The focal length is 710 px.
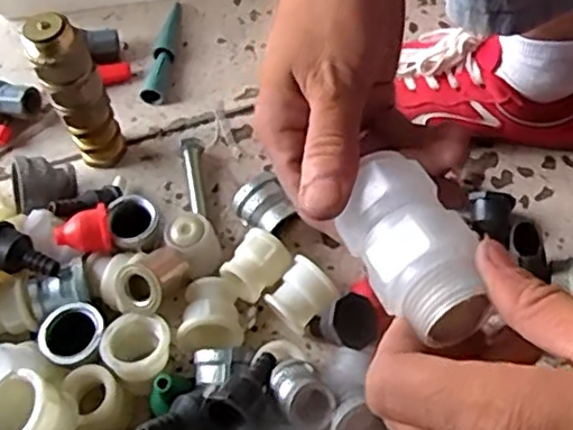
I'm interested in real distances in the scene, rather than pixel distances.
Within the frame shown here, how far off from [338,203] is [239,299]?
25.2 cm

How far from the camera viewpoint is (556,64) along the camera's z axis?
464mm

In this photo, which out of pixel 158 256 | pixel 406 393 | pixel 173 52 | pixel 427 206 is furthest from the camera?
pixel 173 52

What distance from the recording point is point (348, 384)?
0.443m

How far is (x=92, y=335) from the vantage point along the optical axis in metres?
0.468

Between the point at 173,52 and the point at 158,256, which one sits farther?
the point at 173,52

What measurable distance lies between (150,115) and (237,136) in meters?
0.081

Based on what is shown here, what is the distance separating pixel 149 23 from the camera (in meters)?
0.669

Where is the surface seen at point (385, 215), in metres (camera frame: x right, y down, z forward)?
(0.036, -0.001, 0.258)

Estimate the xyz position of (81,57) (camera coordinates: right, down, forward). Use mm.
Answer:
(-142, -110, 481)

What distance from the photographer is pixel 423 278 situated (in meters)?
0.243

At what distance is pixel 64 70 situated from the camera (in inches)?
18.74

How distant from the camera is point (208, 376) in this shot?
456 mm

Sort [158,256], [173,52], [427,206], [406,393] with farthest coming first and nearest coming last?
[173,52] → [158,256] → [427,206] → [406,393]

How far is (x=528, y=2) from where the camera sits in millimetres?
362

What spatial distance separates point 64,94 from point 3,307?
0.149m

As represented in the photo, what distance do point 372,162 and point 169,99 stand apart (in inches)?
14.95

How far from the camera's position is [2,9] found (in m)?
0.653

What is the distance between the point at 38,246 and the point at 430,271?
1.143ft

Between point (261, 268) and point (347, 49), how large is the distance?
0.247m

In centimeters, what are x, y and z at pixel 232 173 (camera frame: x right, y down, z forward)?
(-4.3, -3.5, 56.9)
